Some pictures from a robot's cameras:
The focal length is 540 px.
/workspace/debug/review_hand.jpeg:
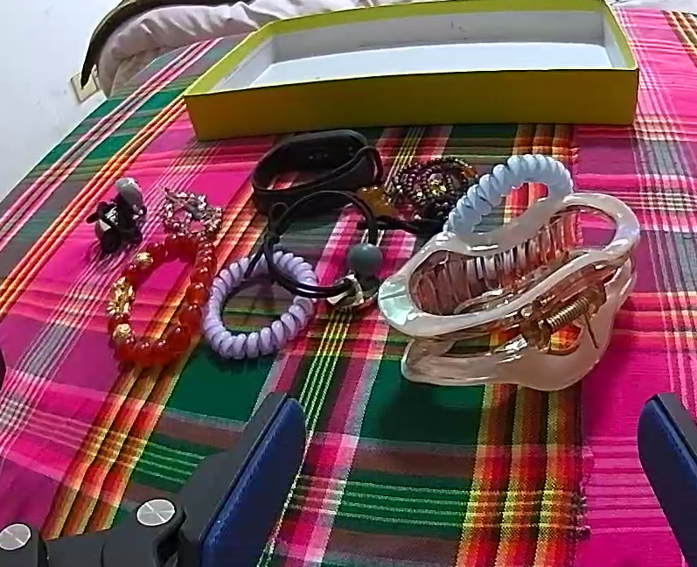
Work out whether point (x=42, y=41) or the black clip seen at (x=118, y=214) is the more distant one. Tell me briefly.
Farther: point (x=42, y=41)
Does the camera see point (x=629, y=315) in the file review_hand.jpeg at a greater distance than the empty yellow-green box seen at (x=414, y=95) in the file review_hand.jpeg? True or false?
false
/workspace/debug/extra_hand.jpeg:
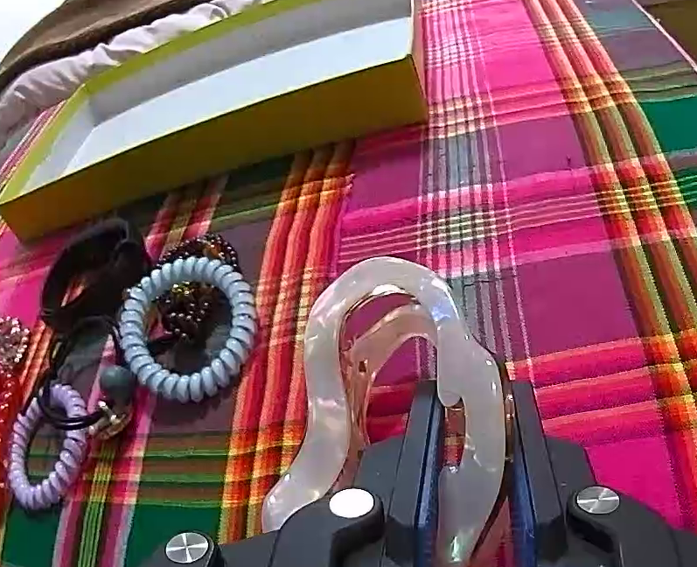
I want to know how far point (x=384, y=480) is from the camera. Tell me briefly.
Close to 3.5 inches.
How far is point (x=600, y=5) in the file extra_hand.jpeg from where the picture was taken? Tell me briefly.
Depth: 10.4 inches.
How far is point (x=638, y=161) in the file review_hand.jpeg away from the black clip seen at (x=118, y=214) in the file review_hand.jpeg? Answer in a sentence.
The distance is about 10.8 inches.
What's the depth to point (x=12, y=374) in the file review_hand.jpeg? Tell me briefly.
About 8.8 inches from the camera.
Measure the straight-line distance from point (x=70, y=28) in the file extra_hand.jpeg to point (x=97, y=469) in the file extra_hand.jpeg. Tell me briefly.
Roughly 36.5 inches in a straight line.
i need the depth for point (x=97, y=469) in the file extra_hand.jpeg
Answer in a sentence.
The camera is 7.0 inches from point (x=97, y=469) in the file extra_hand.jpeg.
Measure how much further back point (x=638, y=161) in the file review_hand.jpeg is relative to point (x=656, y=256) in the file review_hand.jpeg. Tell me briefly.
1.9 inches, approximately.
